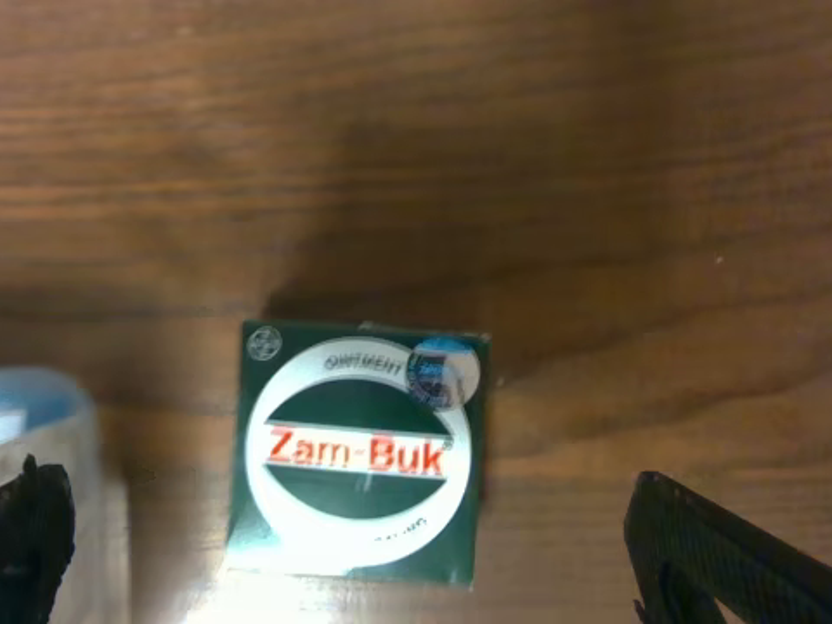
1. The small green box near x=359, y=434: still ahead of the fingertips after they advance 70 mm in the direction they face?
No.
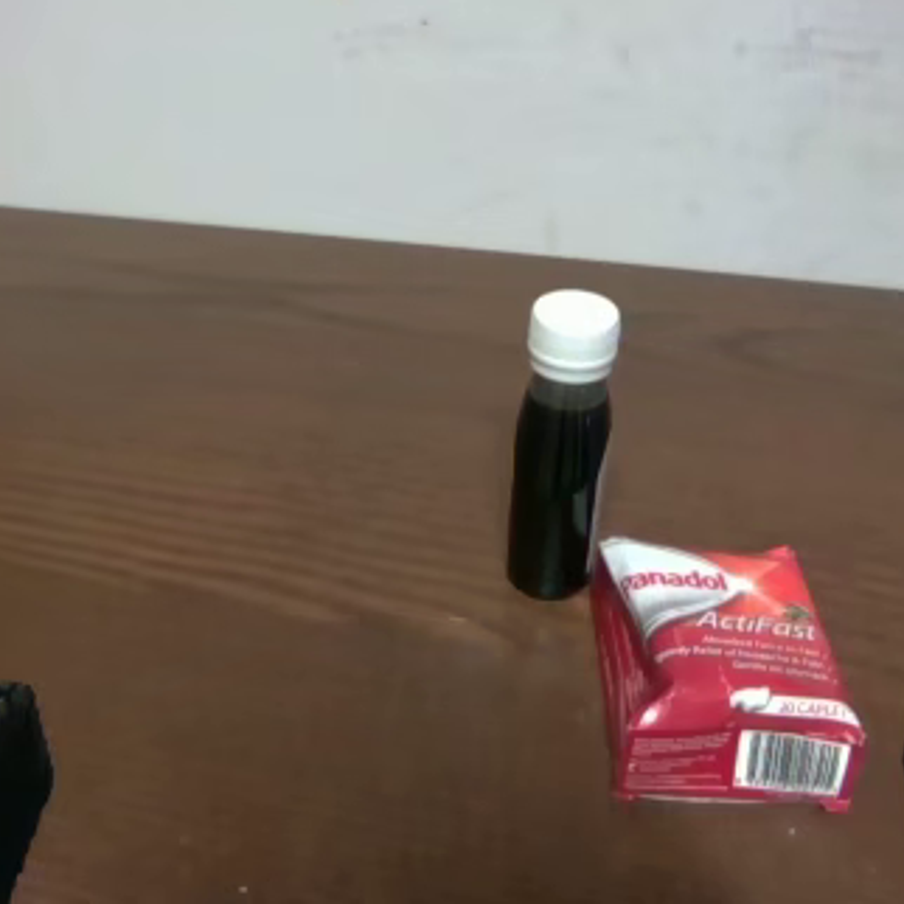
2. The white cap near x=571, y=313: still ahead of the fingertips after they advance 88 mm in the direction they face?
Yes.
